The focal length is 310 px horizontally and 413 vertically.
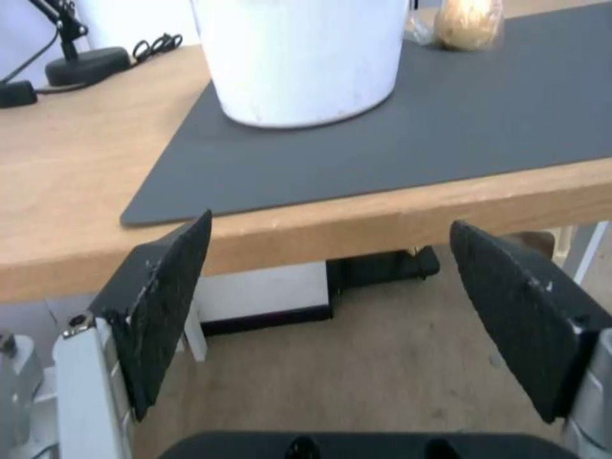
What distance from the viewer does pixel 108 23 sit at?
0.743 m

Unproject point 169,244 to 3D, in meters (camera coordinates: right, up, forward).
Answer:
(-0.043, -0.003, 0.099)

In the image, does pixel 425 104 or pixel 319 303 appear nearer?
pixel 425 104

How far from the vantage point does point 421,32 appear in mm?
476

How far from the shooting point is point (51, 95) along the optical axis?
21.16 inches

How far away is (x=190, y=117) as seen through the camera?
348 millimetres

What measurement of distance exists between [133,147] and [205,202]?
5.98 inches

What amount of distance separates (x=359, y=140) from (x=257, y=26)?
0.339 ft

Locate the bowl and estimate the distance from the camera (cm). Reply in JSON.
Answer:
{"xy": [299, 57], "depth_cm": 24.6}

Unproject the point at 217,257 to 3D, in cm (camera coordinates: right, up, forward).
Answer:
(-5.7, -1.3, 20.3)

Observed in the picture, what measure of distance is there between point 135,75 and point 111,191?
406 mm

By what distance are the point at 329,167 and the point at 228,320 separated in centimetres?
102.2

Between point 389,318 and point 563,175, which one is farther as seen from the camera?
point 389,318

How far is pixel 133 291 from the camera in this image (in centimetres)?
8.0

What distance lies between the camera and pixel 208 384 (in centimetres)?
104.6

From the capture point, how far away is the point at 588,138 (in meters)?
0.212

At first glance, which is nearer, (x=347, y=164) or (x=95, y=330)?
(x=95, y=330)

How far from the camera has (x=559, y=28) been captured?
16.05 inches
